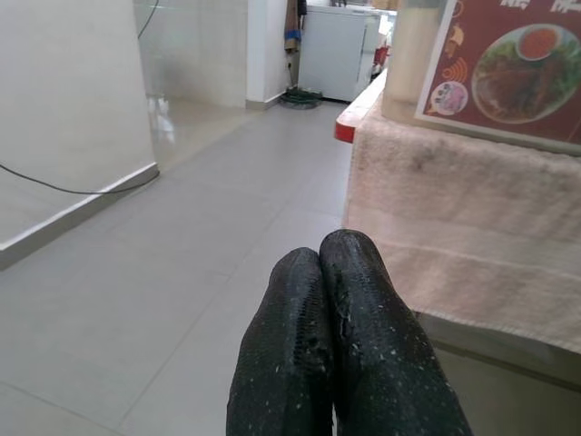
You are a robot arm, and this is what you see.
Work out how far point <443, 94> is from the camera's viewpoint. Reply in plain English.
The range from the camera to point <443, 94> is 39.6 centimetres.

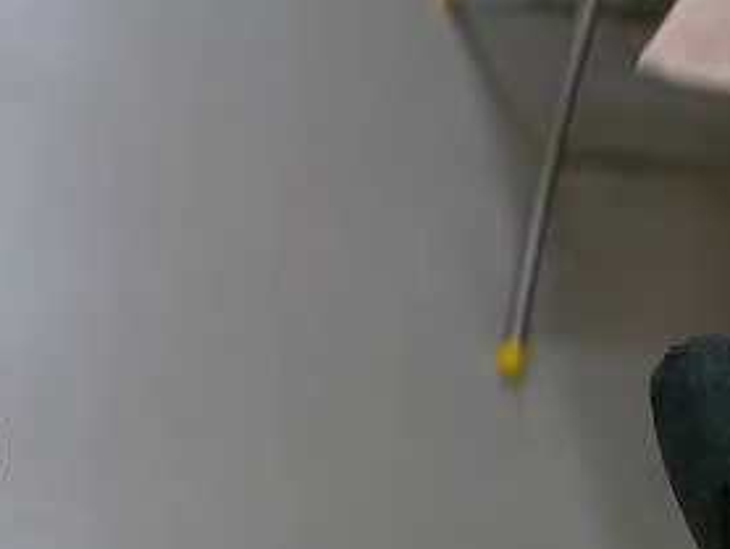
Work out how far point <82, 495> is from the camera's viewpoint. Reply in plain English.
The range from the camera to point <82, 495> is 88.8 centimetres.

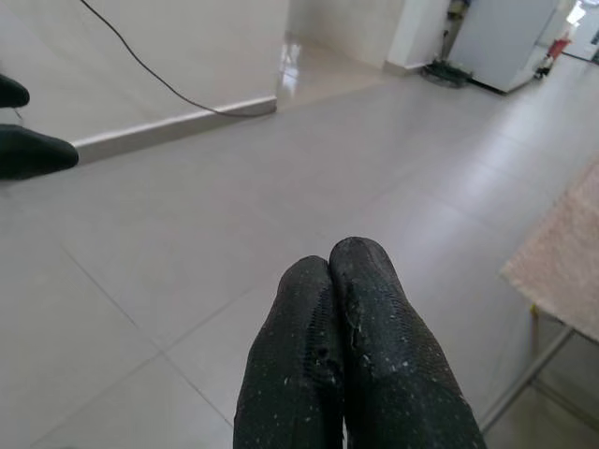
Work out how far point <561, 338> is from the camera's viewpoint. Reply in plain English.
The range from the camera to point <561, 338> is 71.4 centimetres.

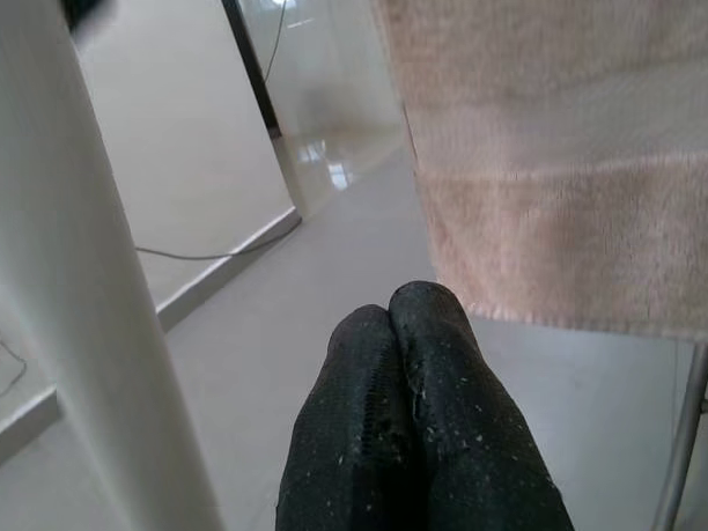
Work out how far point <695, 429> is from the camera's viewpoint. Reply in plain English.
The range from the camera to point <695, 429> is 63.7 centimetres.

